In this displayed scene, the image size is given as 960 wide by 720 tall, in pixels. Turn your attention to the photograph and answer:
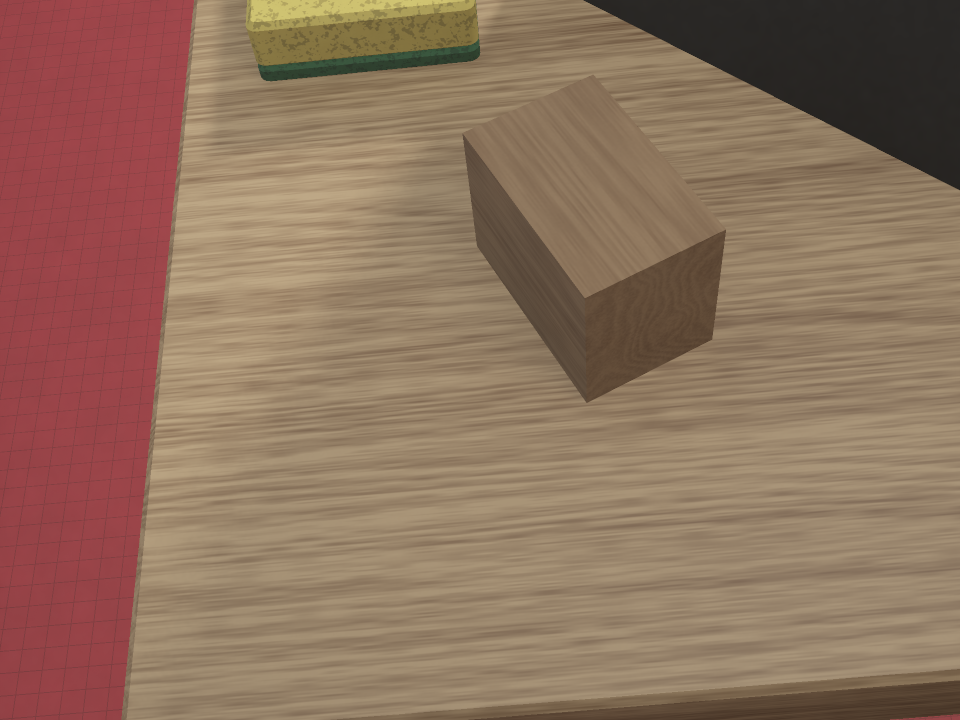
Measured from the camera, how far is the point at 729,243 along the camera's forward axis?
1.222 feet

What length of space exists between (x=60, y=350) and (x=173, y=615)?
3.245 feet

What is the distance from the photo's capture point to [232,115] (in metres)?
0.417

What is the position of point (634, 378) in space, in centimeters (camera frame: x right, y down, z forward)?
(4.2, 0.5, 34.9)

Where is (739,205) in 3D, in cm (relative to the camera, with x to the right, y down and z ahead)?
(7.7, -4.6, 38.0)

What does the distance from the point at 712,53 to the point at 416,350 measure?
0.460 ft

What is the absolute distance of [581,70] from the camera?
41.6 cm

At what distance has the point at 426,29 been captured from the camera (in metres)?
0.408

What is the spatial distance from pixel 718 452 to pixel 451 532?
73mm

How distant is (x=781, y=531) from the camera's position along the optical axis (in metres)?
0.321

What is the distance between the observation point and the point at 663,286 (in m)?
0.320

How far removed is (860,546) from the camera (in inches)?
12.50

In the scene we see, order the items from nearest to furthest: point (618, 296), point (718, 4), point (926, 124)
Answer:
1. point (618, 296)
2. point (926, 124)
3. point (718, 4)

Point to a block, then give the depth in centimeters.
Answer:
(594, 235), 31.7 centimeters

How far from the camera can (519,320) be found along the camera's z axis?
1.192 ft

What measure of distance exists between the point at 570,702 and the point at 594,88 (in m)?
0.159

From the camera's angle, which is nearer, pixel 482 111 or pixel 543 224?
pixel 543 224

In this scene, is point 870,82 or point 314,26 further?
point 314,26
